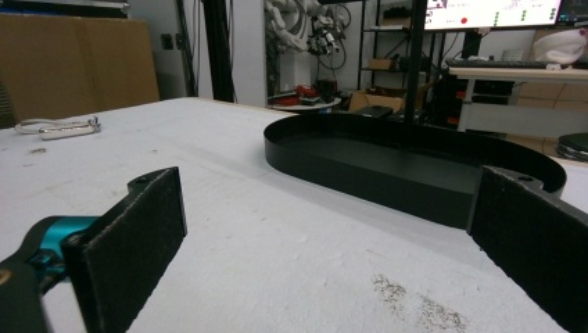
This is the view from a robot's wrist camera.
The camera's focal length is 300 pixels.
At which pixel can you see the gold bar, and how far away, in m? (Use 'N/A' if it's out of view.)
N/A

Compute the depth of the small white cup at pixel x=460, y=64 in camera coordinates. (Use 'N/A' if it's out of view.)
N/A

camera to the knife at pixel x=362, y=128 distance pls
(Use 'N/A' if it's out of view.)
N/A

